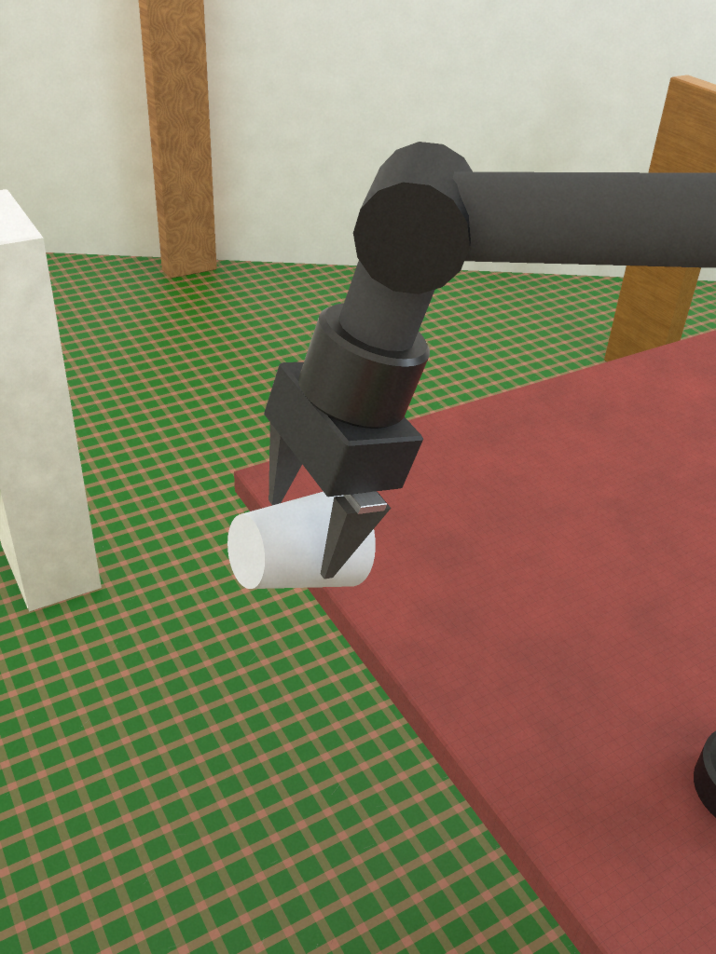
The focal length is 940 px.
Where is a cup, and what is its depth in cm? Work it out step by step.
Pixel: (292, 547)
Edge pixels: (300, 497), (302, 586)
Apparent size = √((302 − 300)² + (586 − 497)²) = 89 px
True size ≈ 5.9 cm
Depth = focal length × true size / apparent size = 940 × 5.9 / 89 = 62.3 cm
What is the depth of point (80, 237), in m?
3.513
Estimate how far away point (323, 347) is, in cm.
52.4
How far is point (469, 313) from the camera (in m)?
3.310
